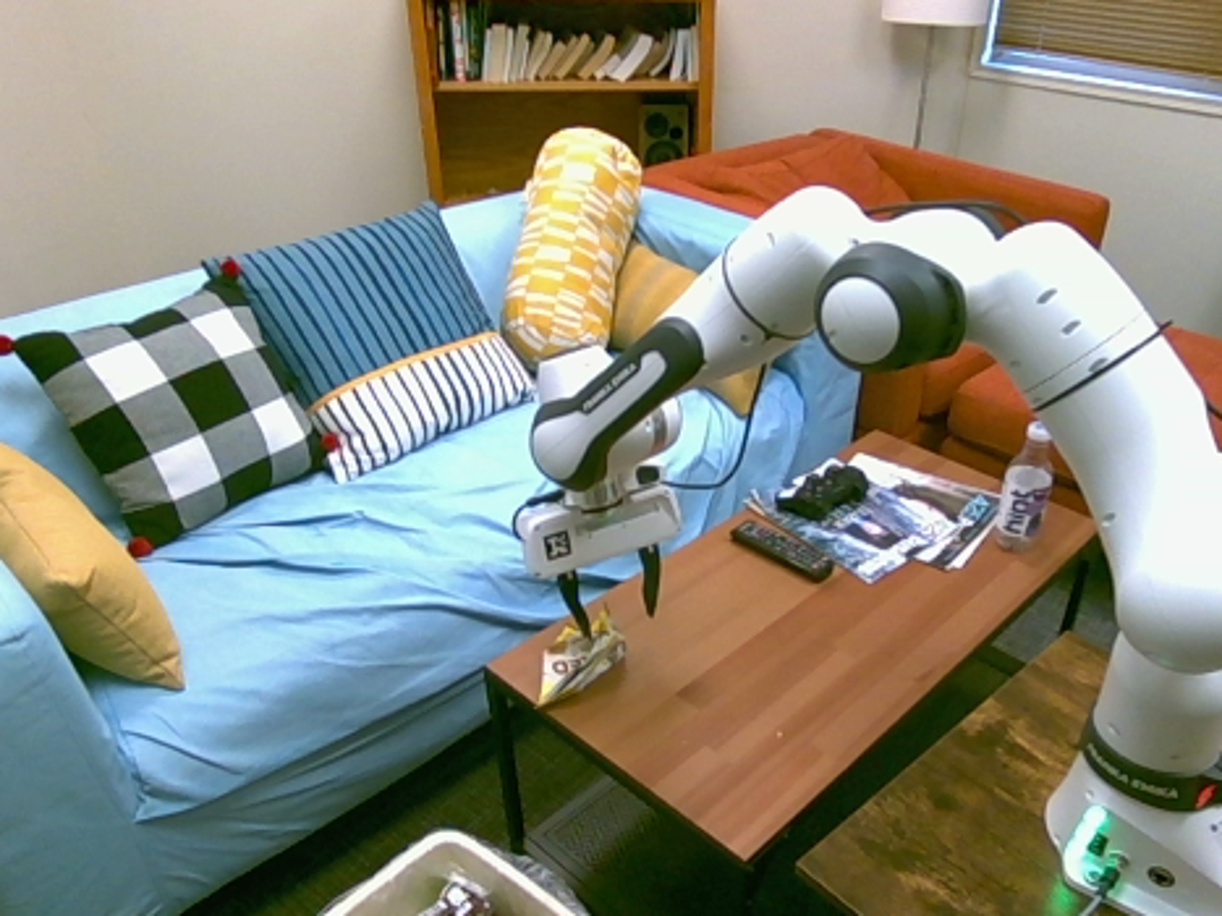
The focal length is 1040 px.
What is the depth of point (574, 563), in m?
1.240
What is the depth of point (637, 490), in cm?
124.4
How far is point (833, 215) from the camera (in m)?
0.875
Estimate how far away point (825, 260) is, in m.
0.882
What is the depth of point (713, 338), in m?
0.954
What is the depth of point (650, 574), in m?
1.298
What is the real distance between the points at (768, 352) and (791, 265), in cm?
9.7
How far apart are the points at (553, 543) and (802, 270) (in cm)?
47.7
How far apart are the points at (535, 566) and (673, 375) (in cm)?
35.1
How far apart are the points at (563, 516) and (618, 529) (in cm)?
7.3
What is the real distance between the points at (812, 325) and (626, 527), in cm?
40.5
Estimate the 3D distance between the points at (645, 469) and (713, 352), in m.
0.298
